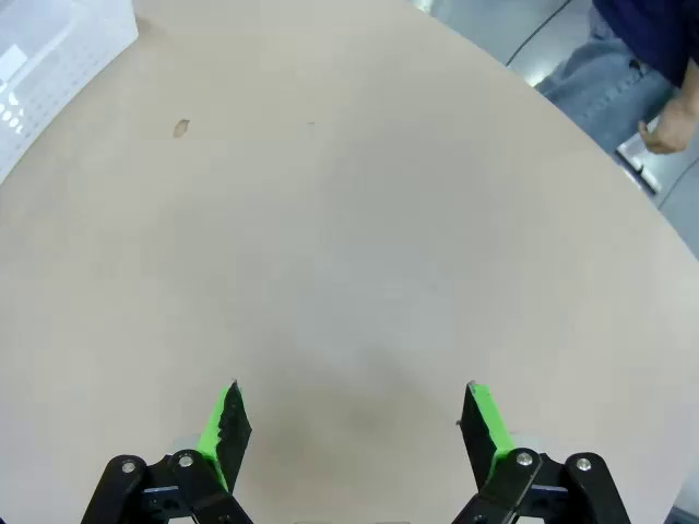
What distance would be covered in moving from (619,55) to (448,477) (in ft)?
2.353

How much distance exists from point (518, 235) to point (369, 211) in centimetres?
11.6

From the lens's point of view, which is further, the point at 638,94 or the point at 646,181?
the point at 646,181

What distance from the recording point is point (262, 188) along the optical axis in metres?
0.260

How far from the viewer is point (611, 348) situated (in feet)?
0.926

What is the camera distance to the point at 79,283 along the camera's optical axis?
228 millimetres

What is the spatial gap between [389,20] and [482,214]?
194 millimetres

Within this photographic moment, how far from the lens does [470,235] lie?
27.7cm

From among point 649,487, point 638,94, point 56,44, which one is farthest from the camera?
point 638,94

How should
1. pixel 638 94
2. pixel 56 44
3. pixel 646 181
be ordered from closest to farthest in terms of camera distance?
pixel 56 44 → pixel 638 94 → pixel 646 181

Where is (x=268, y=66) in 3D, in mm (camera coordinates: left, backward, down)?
(67, -276, -162)

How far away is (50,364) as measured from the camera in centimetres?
21.5

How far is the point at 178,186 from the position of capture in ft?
0.822

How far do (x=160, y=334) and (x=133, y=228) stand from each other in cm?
7.5

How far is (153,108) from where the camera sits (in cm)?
25.7

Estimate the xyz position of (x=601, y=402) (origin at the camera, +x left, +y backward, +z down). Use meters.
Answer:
(-0.206, -0.273, 0.107)

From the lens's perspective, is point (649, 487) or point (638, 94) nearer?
point (649, 487)

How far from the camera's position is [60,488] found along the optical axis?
0.199m

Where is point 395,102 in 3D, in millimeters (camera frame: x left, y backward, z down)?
(-33, -287, -133)

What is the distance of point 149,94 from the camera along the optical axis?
258 millimetres

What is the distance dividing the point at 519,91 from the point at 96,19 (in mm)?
365

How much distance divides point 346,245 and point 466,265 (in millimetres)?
86
